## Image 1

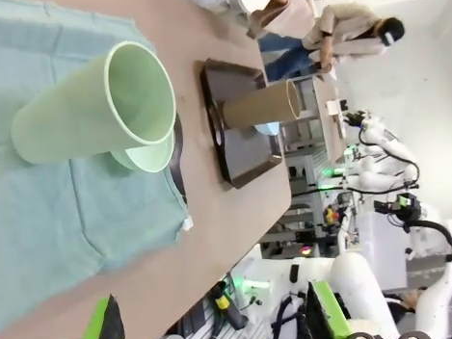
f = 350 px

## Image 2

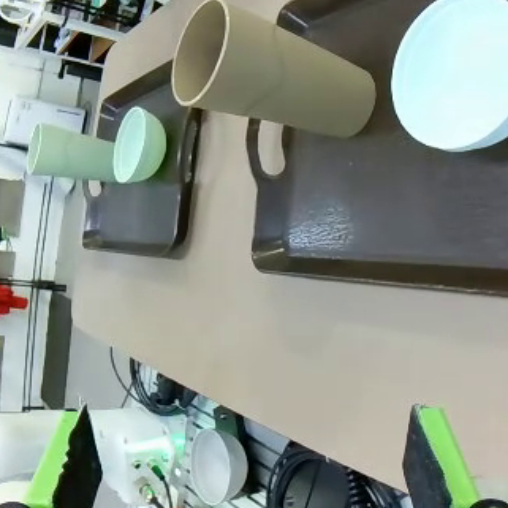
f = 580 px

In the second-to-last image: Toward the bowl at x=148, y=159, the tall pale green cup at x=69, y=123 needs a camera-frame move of 44 mm to the right, 23 mm down and 177 mm forward.
